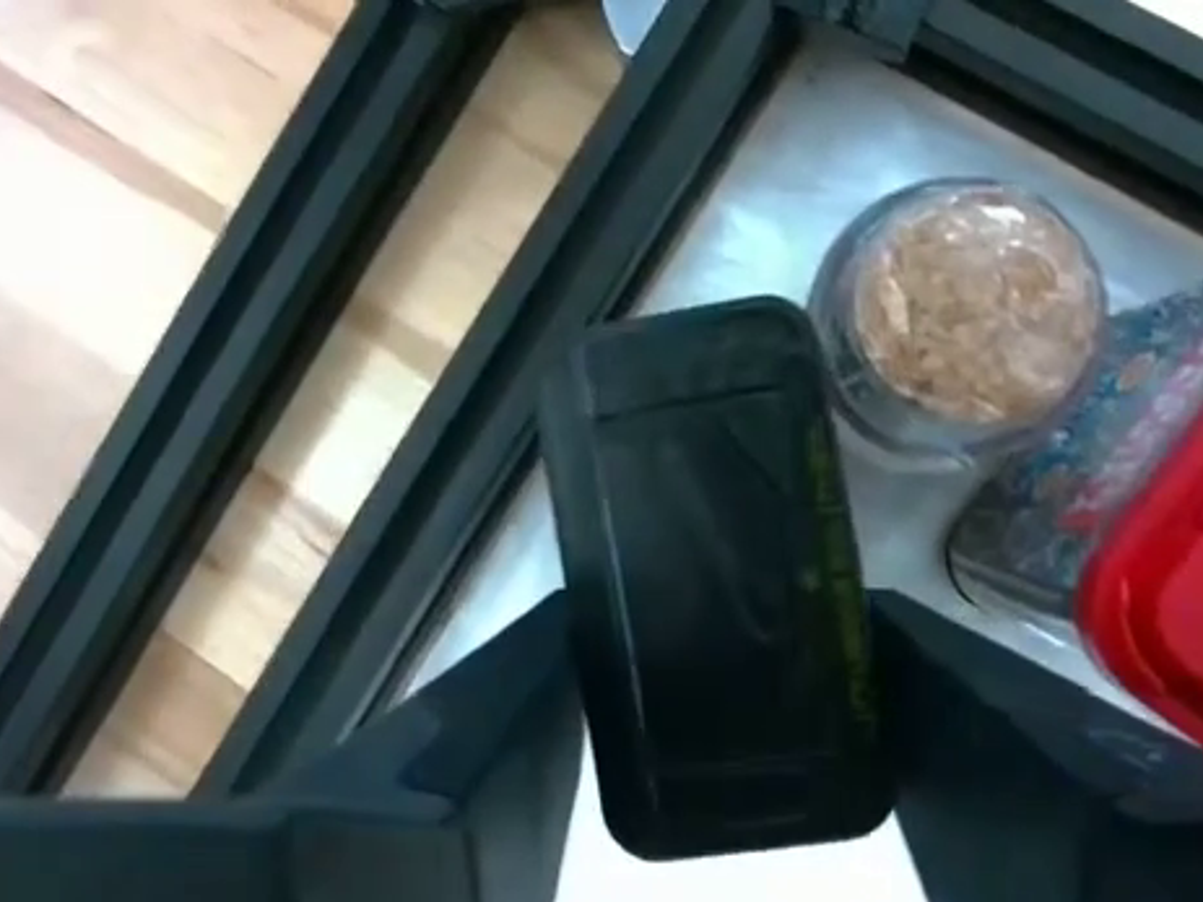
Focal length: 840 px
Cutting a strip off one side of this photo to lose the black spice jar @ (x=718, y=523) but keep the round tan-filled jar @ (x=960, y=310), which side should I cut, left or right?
Left.
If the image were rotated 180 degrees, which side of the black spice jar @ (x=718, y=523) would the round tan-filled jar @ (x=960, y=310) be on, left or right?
Left.
